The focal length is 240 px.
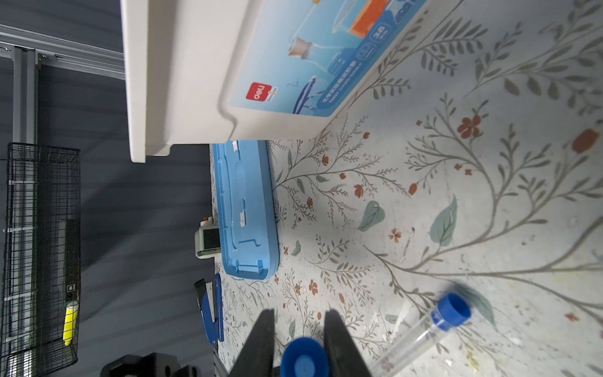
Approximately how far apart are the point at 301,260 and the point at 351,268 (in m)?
0.086

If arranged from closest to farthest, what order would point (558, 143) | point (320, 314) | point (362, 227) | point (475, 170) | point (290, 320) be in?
1. point (558, 143)
2. point (475, 170)
3. point (362, 227)
4. point (320, 314)
5. point (290, 320)

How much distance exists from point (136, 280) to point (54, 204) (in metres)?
0.237

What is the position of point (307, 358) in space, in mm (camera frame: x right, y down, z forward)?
(2, 47, 71)

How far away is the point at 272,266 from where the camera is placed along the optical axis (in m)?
0.340

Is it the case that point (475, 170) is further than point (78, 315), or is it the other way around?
point (78, 315)

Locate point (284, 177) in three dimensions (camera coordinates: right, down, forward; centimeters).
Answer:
(-2.4, -1.4, 33.1)

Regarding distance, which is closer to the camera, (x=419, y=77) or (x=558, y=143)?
(x=558, y=143)

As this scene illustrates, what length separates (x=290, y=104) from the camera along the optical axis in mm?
191

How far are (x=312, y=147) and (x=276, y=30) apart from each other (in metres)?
0.153

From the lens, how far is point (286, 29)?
5.22 inches

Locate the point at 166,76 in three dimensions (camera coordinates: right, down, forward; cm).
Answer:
(-7.4, -5.7, 12.9)

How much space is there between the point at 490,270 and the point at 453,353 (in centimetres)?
6.0

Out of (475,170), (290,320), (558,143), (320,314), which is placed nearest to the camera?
(558,143)

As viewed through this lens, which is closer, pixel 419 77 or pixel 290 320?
pixel 419 77

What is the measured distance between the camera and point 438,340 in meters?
0.163

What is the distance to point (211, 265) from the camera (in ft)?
2.284

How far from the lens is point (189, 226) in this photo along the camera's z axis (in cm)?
67.4

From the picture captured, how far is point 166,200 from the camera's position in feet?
2.122

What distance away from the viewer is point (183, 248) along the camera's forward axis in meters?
0.660

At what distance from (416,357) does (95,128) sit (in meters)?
0.757

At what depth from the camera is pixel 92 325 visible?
54.4 centimetres

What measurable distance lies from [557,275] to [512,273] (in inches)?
0.67
